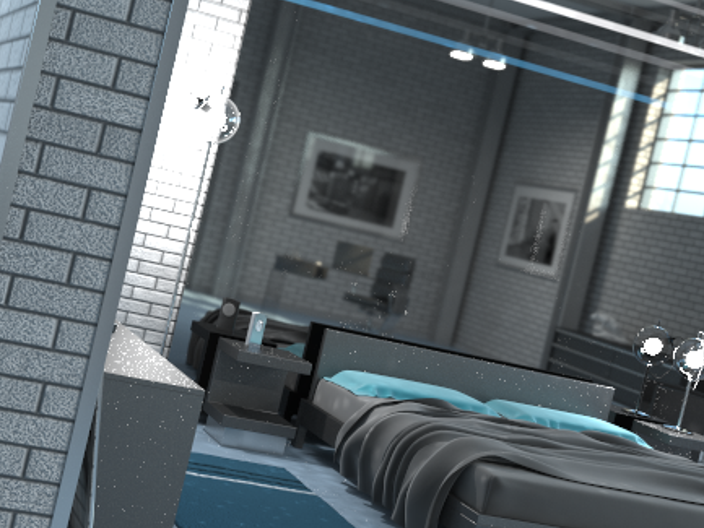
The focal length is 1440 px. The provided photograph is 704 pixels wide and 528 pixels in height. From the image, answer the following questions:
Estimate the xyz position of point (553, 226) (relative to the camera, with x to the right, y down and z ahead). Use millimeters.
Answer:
(1161, -216, 8370)

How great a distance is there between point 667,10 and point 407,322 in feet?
7.83

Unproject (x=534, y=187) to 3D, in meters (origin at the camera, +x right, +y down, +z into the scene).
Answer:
(1.04, -0.44, 8.30)

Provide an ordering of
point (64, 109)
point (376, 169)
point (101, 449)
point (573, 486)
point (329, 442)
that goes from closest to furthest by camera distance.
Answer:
point (64, 109)
point (101, 449)
point (573, 486)
point (329, 442)
point (376, 169)

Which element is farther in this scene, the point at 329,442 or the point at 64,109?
the point at 329,442

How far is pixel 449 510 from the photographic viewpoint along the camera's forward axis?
5.97 meters

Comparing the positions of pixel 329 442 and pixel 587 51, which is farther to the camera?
pixel 587 51

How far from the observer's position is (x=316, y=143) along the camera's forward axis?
7.81m

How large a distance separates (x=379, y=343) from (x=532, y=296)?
40.5 inches

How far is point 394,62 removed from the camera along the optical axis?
792cm

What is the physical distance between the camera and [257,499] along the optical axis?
6.20m

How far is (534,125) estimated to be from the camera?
825cm

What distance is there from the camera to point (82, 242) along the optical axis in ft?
10.1

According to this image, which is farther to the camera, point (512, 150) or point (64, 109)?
point (512, 150)

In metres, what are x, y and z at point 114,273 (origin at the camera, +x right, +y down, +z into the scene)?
(-0.51, 0.02, 3.11)

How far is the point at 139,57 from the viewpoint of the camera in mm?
3076

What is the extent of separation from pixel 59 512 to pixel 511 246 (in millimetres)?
5433

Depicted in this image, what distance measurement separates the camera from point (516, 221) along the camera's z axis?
8280mm

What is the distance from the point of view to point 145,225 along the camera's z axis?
25.2 feet

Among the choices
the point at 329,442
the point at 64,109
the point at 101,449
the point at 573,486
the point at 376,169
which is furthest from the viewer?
the point at 376,169

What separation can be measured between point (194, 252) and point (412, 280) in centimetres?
127

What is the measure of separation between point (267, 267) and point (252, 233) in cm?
20

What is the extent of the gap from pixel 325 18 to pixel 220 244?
4.40 ft
